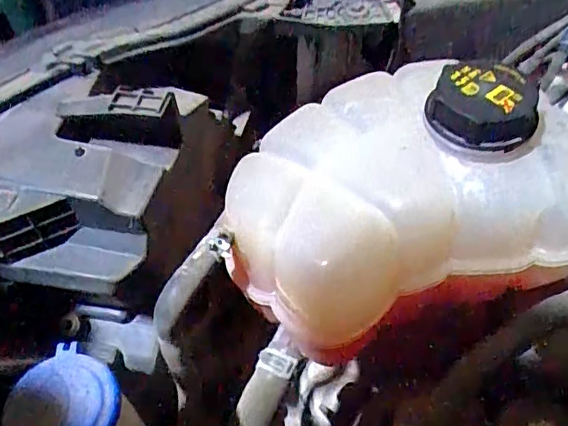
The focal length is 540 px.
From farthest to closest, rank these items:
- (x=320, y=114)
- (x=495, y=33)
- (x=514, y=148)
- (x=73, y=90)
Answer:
(x=495, y=33), (x=320, y=114), (x=73, y=90), (x=514, y=148)

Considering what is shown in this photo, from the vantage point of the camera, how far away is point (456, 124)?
30.2 cm

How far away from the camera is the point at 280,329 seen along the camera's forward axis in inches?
15.02

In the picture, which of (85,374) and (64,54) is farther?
(64,54)

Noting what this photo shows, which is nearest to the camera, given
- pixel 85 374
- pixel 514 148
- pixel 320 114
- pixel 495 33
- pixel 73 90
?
pixel 85 374

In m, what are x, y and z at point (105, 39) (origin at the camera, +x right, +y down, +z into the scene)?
(-0.119, -0.116, 0.361)

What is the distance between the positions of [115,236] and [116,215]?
0.045 ft

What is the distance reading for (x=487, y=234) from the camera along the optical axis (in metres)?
0.314

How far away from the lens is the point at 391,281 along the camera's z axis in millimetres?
333

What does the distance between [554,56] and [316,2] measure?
198 millimetres

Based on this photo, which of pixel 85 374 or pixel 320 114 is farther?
pixel 320 114

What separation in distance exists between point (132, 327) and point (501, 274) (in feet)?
0.789

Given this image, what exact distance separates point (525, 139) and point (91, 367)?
259mm

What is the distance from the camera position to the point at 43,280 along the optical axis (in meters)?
0.306

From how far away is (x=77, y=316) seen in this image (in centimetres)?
35.4

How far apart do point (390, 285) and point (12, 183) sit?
22.8 centimetres

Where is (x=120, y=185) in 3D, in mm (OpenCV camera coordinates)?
(-92, -15, 304)

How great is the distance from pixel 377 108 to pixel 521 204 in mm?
108

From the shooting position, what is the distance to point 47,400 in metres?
0.251

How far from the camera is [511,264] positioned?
0.321 meters

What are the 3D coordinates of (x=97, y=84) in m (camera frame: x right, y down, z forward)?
(-0.116, -0.080, 0.334)

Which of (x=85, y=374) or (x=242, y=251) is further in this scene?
(x=242, y=251)

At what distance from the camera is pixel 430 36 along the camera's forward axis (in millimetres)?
437
